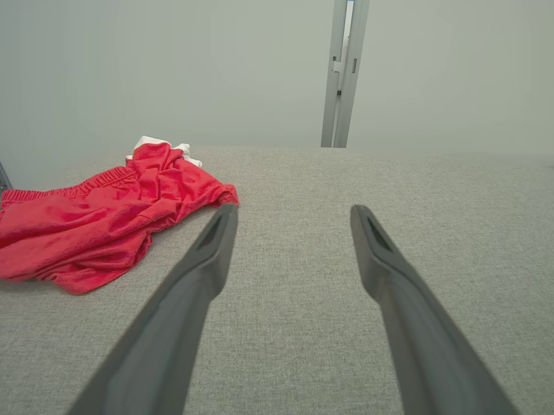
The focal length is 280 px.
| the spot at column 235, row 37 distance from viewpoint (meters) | 0.692 |
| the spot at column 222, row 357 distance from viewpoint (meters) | 0.201 |
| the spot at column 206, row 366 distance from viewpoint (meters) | 0.197 |
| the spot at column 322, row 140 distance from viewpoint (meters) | 0.846 |
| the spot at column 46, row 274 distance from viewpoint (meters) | 0.233 |
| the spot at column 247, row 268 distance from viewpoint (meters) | 0.259 |
